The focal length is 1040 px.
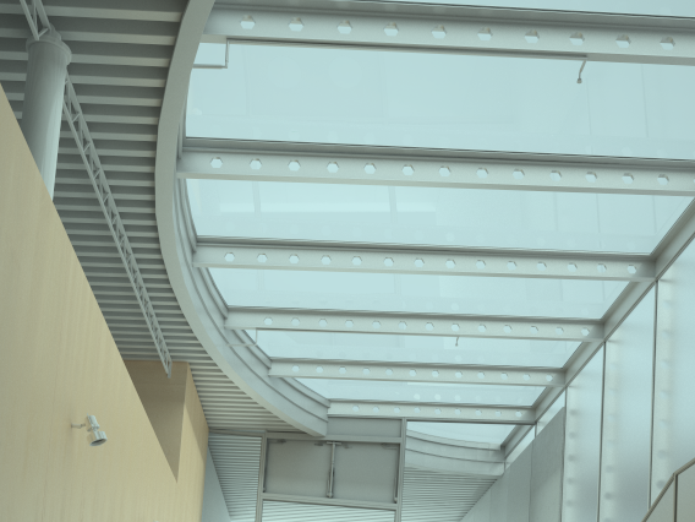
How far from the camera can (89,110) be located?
7.65m

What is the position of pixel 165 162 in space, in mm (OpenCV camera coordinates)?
(-1284, -641, 8101)

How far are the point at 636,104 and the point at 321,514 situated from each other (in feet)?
26.4

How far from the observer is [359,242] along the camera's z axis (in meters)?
10.5

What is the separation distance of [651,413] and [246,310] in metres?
4.62

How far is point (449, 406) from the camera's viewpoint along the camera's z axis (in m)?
15.4

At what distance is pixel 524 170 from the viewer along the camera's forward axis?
9090mm

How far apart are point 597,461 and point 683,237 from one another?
9.59ft

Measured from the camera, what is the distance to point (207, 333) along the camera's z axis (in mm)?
11265

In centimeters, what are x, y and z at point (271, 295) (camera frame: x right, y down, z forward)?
(-82, 37, 1176)

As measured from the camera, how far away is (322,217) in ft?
33.1

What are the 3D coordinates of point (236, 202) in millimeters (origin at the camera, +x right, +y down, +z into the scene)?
(-965, -461, 9856)

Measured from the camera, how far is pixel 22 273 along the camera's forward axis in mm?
5465

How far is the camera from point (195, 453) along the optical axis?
43.8ft

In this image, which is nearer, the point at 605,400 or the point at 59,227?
the point at 59,227

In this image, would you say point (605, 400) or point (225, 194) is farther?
point (605, 400)

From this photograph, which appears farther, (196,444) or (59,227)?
(196,444)

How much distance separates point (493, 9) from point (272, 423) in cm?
835

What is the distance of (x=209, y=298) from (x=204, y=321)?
0.34 meters

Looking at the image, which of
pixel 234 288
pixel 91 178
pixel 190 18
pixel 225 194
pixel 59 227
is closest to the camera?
pixel 59 227

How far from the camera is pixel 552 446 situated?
45.7 ft

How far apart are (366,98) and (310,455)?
7.64 m

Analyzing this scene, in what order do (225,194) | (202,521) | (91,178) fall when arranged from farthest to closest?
(202,521) > (225,194) > (91,178)
